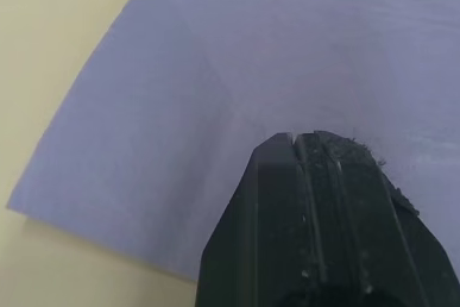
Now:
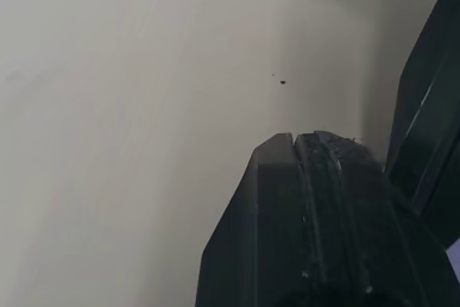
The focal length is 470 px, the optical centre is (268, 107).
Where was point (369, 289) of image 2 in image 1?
on the gripper
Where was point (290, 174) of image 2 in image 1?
on the gripper
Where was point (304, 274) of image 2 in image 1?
on the gripper
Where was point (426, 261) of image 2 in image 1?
on the gripper
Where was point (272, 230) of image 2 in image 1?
on the gripper
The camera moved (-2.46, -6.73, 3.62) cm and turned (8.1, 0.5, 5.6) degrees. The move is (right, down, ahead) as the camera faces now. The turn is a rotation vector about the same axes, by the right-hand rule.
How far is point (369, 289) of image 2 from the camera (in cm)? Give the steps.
In image 1: it moves with the camera, so can't triangulate
Estimated depth ≈ 5.6 cm
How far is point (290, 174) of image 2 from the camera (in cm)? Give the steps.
In image 1: it moves with the camera, so can't triangulate
Estimated depth ≈ 7.2 cm
